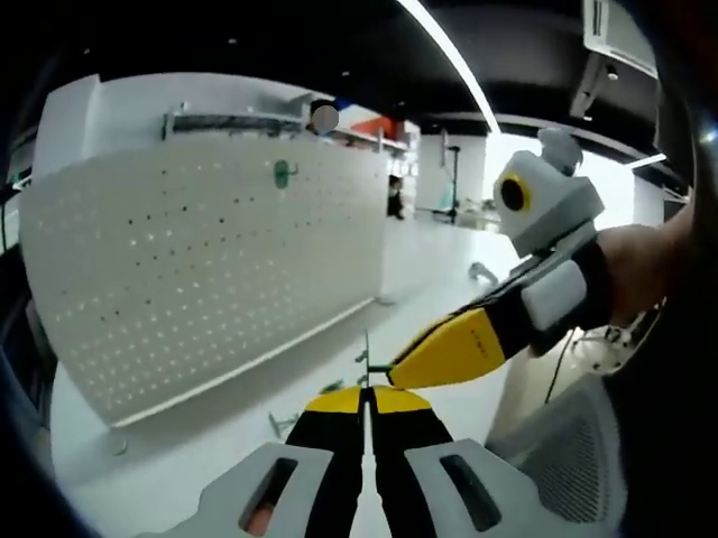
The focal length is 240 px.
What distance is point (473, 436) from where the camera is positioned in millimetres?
251

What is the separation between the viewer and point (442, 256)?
1039mm

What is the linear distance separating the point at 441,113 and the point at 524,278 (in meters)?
5.088

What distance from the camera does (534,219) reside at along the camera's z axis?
0.119 m

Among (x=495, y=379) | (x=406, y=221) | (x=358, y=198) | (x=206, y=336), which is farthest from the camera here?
(x=406, y=221)

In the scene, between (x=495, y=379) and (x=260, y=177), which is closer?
(x=260, y=177)

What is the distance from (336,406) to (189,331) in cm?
30.4

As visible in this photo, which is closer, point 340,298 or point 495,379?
point 495,379

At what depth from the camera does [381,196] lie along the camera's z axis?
0.549m

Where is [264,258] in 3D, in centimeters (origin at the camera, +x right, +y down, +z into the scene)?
(-15.3, -2.5, 34.9)

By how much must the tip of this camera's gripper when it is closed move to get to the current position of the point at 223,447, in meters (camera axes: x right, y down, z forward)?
(-0.182, 0.181, 0.089)

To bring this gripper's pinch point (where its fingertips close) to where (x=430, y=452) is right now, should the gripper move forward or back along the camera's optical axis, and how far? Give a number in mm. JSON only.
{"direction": "back", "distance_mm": 74}

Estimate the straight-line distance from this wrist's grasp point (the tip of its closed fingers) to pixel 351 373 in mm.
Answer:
283

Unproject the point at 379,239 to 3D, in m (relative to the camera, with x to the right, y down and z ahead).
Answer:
(0.042, -0.086, 0.586)

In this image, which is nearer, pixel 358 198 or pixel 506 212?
pixel 506 212

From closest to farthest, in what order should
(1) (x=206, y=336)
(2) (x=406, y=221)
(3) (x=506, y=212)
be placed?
1. (3) (x=506, y=212)
2. (1) (x=206, y=336)
3. (2) (x=406, y=221)

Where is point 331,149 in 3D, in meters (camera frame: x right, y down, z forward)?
(-0.057, -0.227, 0.391)

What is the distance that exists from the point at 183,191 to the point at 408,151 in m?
4.884

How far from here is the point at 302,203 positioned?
0.379 m

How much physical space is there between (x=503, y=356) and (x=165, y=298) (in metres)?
0.352

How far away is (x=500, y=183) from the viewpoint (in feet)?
0.442

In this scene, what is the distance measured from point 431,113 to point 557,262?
5069 millimetres

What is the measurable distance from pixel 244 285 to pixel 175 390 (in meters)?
0.216

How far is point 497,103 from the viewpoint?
9.278 ft

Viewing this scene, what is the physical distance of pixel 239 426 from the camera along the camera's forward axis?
0.253 meters

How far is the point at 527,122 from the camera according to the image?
2979 millimetres

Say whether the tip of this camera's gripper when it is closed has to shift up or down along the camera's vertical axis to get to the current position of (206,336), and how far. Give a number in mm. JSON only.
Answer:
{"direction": "down", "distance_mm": 44}
